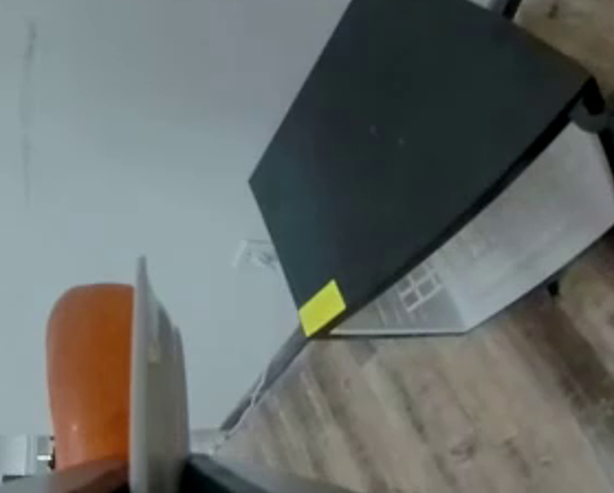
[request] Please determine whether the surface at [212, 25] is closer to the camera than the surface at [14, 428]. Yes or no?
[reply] Yes
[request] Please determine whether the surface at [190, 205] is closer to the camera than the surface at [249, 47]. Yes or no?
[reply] No
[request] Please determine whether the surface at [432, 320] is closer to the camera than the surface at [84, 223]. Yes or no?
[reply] No
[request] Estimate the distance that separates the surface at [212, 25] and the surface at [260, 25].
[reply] 3.1 inches
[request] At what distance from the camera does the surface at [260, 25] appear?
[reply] 19.4 inches
